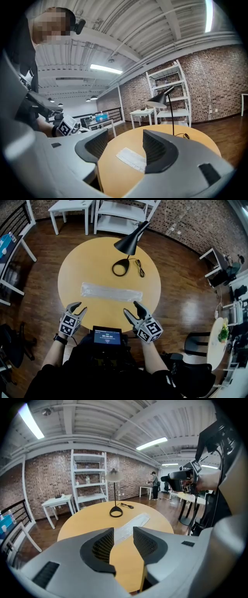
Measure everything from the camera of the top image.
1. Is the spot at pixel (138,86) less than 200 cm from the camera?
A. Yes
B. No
B
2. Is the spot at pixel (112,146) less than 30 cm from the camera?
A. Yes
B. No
B
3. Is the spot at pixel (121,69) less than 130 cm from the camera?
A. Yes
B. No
B
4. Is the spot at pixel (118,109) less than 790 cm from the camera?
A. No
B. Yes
B
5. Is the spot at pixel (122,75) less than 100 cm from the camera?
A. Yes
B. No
B
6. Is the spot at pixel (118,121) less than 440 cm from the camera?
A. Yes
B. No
A
